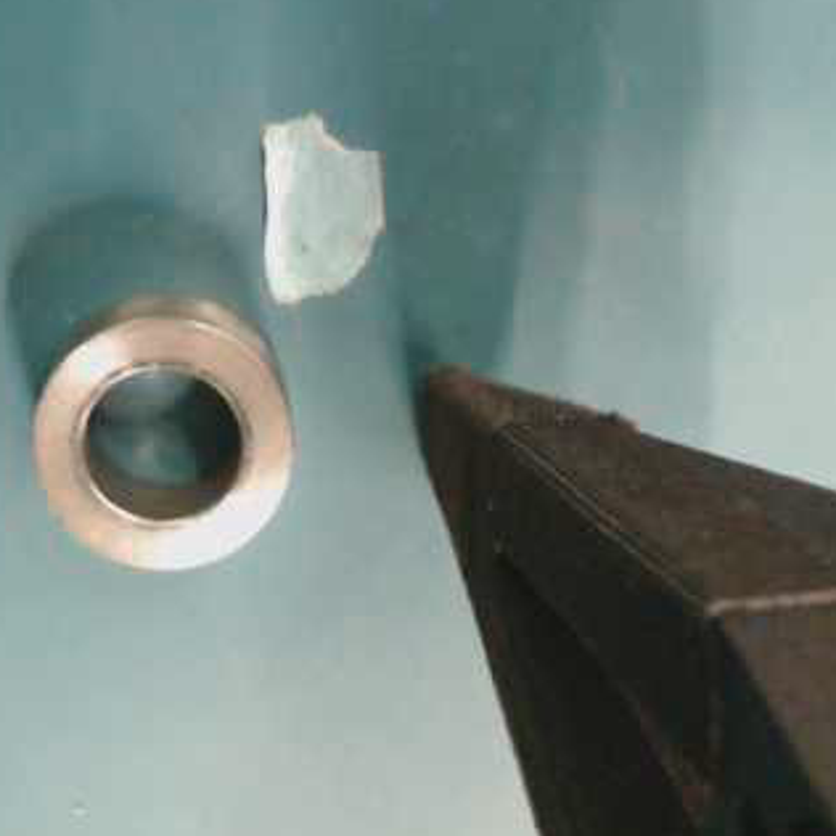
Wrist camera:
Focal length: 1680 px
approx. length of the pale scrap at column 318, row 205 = 0.018 m
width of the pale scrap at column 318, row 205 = 0.012 m
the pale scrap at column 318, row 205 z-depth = 0.165 m
